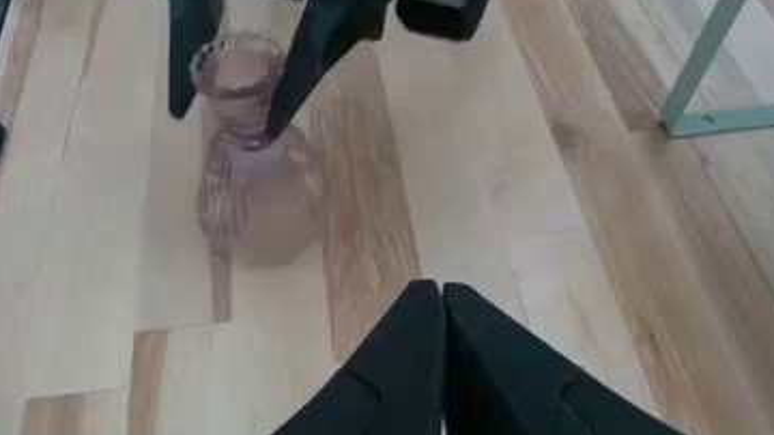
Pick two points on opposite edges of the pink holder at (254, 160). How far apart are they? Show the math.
Physical size ≈ 5.1 cm
Opposite edges: (205, 150), (312, 146)
Apparent size = √((312 - 205)² + (150 - 146)²) = 107 px
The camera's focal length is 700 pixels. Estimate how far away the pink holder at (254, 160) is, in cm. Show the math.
Depth = focal length × physical size / apparent size = 700 × 5.1 / 107 = 33.4 cm
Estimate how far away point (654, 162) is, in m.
0.381
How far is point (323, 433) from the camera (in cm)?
6.1
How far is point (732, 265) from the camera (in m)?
0.341
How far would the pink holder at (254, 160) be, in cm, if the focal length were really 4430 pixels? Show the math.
Depth = focal length × physical size / apparent size = 4430 × 5.1 / 107 = 211.1 cm
